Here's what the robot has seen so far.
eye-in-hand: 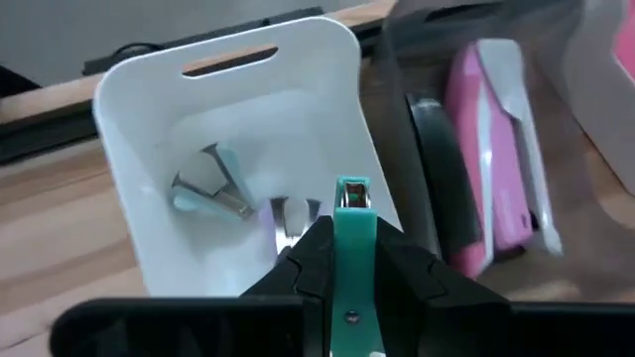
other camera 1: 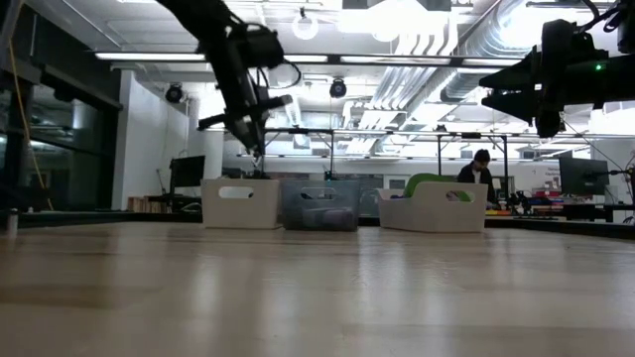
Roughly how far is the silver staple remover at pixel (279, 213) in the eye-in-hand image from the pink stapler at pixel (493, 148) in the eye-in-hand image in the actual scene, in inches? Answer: Roughly 6.4 inches
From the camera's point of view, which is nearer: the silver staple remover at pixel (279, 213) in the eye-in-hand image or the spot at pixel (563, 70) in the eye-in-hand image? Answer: The silver staple remover at pixel (279, 213) in the eye-in-hand image
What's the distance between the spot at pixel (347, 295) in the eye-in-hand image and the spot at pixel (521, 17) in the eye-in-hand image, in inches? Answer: Roughly 9.8 inches
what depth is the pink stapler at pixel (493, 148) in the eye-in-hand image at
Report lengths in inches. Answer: Roughly 9.2 inches
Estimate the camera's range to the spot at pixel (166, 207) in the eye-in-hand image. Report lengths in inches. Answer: Roughly 8.2 inches
